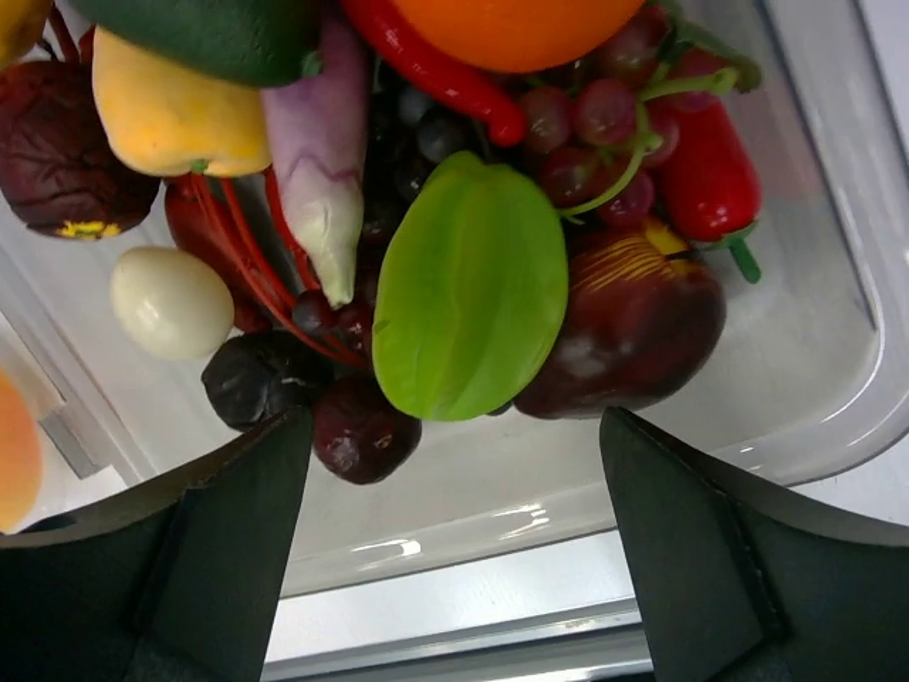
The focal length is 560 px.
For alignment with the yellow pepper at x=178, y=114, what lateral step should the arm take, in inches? left 3.5in
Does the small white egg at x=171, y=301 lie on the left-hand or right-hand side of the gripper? left
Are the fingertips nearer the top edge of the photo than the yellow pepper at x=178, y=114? no
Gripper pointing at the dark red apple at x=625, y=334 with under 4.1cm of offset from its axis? no
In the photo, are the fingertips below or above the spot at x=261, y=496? above
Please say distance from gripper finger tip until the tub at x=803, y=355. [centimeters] about 14.7cm
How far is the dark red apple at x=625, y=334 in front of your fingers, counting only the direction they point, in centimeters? about 3.5cm
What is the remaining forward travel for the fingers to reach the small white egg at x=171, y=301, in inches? about 3.5in
